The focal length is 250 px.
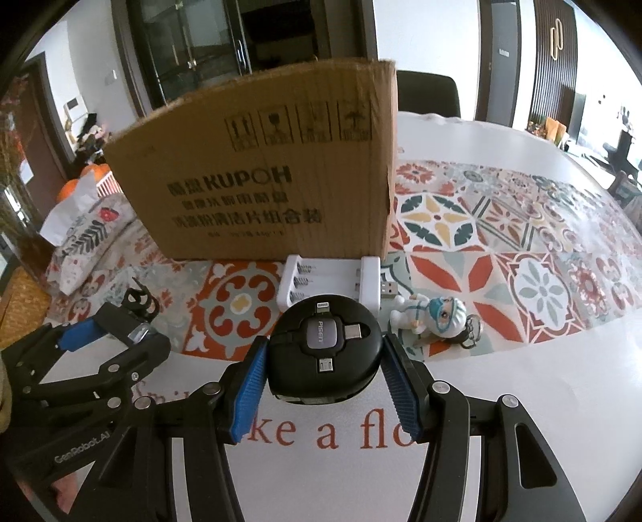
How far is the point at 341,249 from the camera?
19.1 cm

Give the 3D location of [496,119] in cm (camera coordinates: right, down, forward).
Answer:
(247.4, -226.2, 235.5)

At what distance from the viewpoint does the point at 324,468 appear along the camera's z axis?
0.115 m

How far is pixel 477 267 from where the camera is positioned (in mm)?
191

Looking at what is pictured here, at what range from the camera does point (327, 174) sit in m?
0.138

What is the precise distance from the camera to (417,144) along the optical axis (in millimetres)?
363

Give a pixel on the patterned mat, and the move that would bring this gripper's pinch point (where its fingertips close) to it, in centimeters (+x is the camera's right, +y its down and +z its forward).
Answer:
[501, 240], offset (18.2, -7.4, 7.9)

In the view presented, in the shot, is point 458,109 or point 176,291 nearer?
point 176,291

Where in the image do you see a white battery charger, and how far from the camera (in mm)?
(329,283), 190 mm

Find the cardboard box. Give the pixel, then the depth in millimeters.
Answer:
(261,169), 139 millimeters

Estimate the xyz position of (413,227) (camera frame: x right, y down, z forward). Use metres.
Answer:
(0.087, -0.048, 0.230)

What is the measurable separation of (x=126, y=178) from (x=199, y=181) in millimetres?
82

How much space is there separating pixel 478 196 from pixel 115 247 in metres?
0.529

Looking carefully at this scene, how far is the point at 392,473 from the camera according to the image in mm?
107

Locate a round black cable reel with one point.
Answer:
(324, 353)

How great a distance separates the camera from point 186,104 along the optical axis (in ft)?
0.341

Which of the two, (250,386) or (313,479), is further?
(313,479)

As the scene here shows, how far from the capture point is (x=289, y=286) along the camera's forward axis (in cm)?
18.0

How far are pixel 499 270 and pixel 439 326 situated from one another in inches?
4.20

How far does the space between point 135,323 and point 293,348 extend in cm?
10.4

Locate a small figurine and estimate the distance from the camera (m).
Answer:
(433, 319), 0.142 m

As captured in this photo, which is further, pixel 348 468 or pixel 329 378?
pixel 348 468
